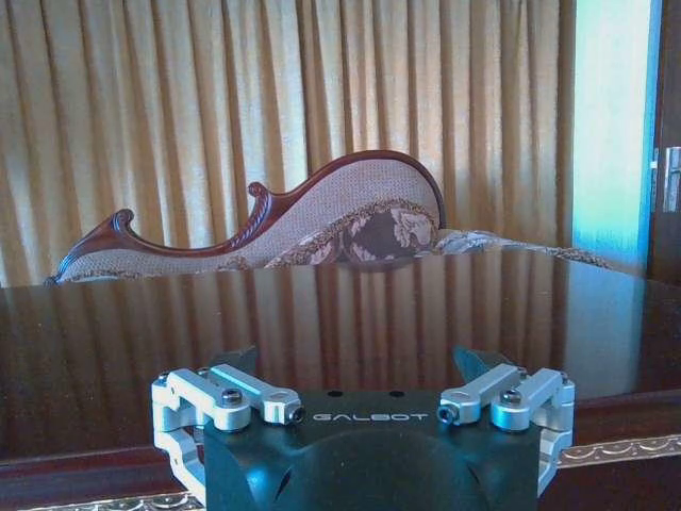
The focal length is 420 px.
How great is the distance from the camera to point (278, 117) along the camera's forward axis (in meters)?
2.231

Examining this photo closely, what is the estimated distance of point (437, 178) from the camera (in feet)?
7.750

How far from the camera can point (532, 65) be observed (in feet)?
7.704

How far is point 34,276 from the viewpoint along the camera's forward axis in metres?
2.243

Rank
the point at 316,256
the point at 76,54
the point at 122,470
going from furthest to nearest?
the point at 76,54 > the point at 316,256 > the point at 122,470

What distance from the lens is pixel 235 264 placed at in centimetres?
159.6

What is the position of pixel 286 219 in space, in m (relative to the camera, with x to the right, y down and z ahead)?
(-0.208, -0.162, 1.770)

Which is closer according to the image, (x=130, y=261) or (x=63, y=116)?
(x=130, y=261)

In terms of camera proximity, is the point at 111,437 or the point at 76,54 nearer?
the point at 111,437

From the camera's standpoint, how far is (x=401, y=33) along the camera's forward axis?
225.8cm

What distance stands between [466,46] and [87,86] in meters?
2.024

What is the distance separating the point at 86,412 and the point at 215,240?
2.117m

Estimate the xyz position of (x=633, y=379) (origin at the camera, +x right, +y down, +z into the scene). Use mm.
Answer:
(176, 72, 243)

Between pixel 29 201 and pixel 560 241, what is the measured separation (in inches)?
117.00

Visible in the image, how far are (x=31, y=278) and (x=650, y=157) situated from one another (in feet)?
9.700

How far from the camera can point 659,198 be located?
5.047ft

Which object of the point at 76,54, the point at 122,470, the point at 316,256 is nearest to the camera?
the point at 122,470

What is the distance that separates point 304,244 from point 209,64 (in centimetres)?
124.1

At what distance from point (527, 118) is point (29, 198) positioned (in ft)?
9.128

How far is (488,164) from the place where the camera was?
94.87 inches

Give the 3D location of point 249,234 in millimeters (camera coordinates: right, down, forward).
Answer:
(-369, -100, 1784)

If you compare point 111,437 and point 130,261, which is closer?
point 111,437

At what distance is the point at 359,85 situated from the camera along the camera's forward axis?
228.1 centimetres
